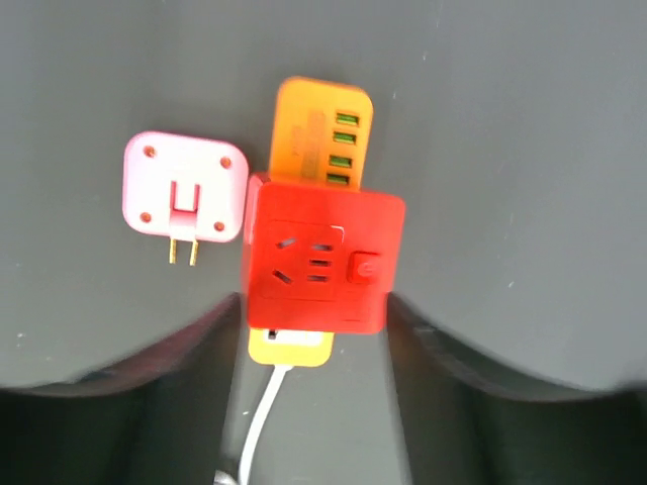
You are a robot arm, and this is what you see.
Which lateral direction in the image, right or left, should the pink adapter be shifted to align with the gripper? right
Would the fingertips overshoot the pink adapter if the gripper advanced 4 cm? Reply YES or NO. NO
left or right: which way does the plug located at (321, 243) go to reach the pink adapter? left
